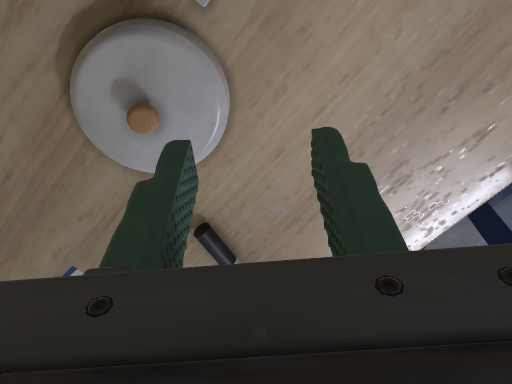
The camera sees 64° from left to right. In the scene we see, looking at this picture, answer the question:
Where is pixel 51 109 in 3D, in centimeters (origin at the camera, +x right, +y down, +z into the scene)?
(-15.3, -6.2, 30.9)

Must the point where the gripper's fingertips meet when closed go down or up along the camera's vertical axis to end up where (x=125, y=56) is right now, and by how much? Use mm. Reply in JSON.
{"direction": "up", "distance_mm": 73}

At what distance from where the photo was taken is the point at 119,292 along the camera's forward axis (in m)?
0.075

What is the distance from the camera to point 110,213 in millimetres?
362

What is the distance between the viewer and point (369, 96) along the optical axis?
1.001ft

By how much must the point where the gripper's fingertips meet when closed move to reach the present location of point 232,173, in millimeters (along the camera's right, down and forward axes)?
(-18, -1, 177)

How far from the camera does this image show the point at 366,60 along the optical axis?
29.1 cm

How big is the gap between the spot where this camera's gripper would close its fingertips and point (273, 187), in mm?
186

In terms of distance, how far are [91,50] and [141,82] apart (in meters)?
0.036

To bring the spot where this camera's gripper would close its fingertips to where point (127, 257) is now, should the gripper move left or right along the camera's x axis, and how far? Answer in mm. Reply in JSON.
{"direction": "left", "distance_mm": 31}

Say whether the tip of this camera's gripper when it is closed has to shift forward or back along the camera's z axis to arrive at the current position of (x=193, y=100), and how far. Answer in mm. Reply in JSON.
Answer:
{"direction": "forward", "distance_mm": 118}

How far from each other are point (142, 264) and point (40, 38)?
0.248m

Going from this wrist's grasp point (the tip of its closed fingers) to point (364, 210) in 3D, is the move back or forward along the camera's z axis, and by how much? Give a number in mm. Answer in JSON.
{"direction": "back", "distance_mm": 54}

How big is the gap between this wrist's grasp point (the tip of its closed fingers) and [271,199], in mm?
193

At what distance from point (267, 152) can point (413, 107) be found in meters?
0.115

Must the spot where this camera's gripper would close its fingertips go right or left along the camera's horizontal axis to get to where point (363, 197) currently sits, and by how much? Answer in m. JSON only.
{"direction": "right", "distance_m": 0.031}

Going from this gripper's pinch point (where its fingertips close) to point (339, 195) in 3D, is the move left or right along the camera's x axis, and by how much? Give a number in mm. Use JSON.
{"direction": "right", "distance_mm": 25}

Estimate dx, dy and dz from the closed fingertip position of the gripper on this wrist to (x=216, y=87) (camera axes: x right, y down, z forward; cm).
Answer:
(-2.6, -5.7, 11.6)

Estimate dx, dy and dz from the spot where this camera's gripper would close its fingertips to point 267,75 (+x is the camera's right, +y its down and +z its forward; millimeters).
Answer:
(9, -69, 133)

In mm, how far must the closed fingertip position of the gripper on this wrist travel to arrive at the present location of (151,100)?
142
